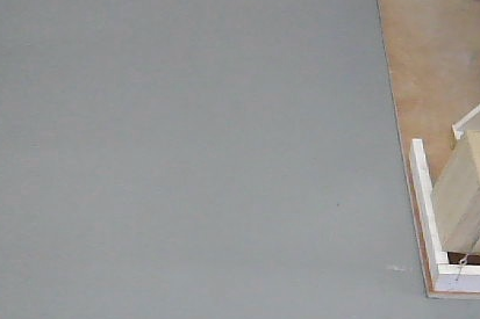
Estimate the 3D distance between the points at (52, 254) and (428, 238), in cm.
108.4
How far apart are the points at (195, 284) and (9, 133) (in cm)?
105.7
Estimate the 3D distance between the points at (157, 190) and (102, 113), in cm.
48.1
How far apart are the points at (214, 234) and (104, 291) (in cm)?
35.2
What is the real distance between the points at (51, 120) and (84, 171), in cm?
31.2
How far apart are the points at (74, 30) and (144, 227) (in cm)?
134.6
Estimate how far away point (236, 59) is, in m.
2.231
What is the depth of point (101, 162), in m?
1.930
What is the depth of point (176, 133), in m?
2.026
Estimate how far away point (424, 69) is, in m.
2.234
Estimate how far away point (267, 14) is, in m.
2.592
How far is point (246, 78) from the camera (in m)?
2.224
